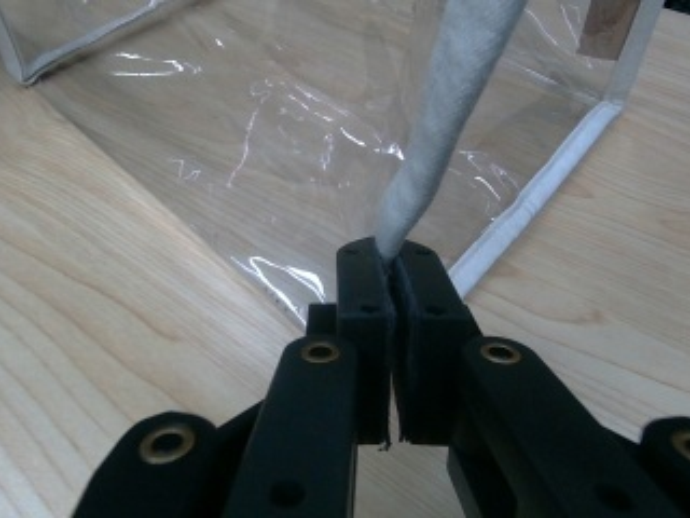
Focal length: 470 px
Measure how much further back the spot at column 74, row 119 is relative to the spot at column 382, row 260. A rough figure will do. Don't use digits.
One hundred nineteen millimetres.

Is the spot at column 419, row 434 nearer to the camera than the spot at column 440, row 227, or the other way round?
The spot at column 419, row 434.

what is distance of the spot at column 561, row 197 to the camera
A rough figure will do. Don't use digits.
Two hundred six millimetres.

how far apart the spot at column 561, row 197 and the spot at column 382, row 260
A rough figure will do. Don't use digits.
One hundred thirty-three millimetres.

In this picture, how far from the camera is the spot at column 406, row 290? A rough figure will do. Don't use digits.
Eighty-eight millimetres.

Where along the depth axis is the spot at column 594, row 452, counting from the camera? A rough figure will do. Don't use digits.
Fifty-three millimetres.

